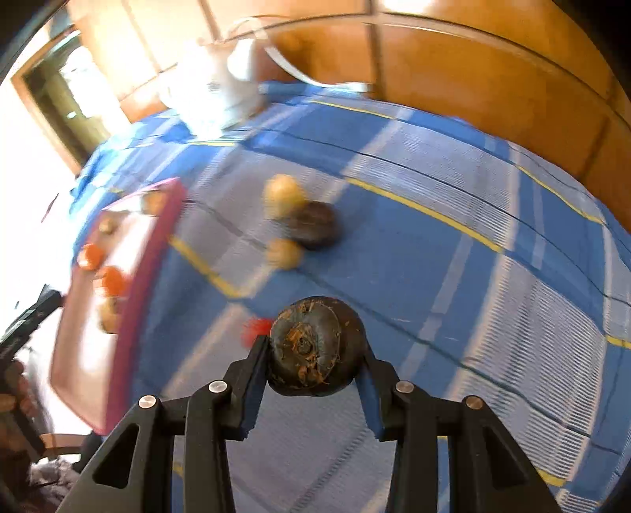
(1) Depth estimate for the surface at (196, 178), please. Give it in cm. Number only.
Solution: 29.3
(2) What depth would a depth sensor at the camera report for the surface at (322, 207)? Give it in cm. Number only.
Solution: 19.5
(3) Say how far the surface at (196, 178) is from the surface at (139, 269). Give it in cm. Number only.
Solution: 16.3
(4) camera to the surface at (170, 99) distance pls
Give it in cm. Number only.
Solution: 33.3
